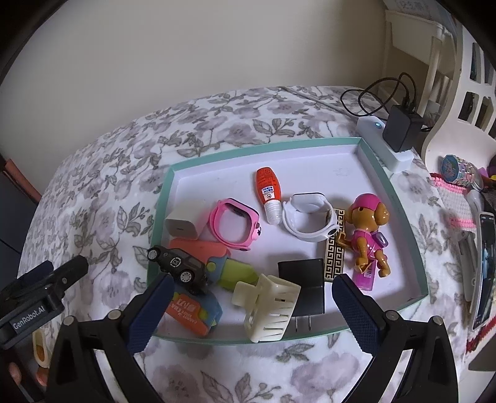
Planning a pinch grasp: is the orange glue bottle narrower than the 1 centimetre finger gap? (Y/N)
Answer:
N
From where this photo was taken, how far away is the black toy car (centimetres)?
Answer:
15.5 centimetres
